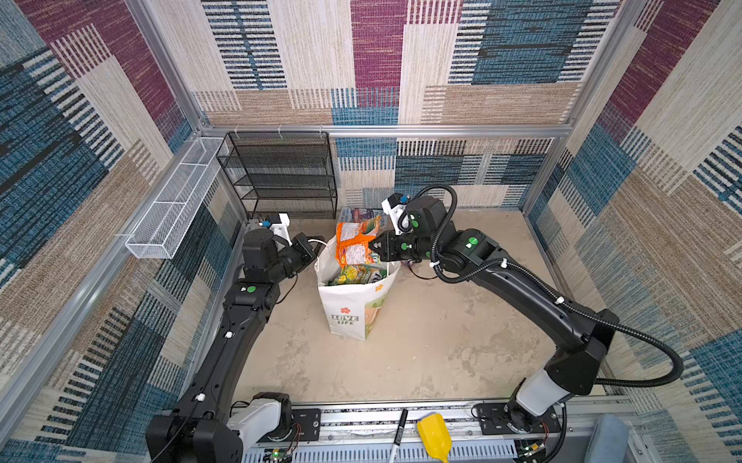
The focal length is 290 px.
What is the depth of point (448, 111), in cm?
95.6
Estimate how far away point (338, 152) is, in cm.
107.1
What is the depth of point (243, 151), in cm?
104.2
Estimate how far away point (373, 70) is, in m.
0.844
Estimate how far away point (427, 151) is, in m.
1.078
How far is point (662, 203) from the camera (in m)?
0.678
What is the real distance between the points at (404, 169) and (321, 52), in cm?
48.9
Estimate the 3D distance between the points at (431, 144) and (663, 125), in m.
0.604
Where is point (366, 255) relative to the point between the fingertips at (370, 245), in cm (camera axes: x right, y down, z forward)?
-0.8, 2.4, 0.1
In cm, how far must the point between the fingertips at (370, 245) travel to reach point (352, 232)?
6.6
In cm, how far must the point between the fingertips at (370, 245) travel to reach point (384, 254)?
10.4
